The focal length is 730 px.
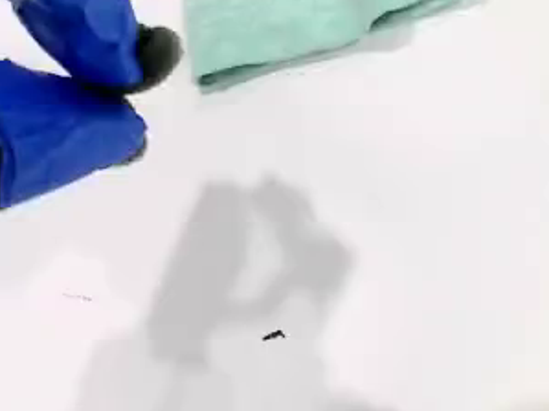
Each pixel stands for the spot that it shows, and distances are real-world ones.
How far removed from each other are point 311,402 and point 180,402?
0.033 metres

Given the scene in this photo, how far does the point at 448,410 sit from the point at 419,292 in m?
0.022

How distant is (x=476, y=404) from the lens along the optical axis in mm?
139

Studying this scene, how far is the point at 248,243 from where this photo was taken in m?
0.163

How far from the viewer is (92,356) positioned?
0.182m

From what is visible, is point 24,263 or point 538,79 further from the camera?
point 24,263

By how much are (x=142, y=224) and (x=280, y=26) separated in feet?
0.192

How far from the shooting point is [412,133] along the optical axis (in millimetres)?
147

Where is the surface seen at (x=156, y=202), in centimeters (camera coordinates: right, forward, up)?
(-2.9, 17.6, 0.1)

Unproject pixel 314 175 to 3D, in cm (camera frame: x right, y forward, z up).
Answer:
(0.8, 15.7, 0.7)

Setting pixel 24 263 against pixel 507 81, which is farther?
pixel 24 263

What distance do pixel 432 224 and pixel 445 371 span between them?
27 millimetres

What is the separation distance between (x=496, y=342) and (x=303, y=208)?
0.045 meters

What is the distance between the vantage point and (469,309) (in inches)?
5.55

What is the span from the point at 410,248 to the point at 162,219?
6.1 cm

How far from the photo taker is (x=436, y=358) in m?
0.143

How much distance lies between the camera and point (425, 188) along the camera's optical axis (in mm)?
145

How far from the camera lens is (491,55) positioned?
14.1cm

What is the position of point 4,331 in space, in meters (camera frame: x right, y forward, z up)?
(-0.076, 0.198, -0.036)

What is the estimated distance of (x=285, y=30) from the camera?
0.527ft

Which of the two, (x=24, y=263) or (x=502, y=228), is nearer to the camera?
(x=502, y=228)
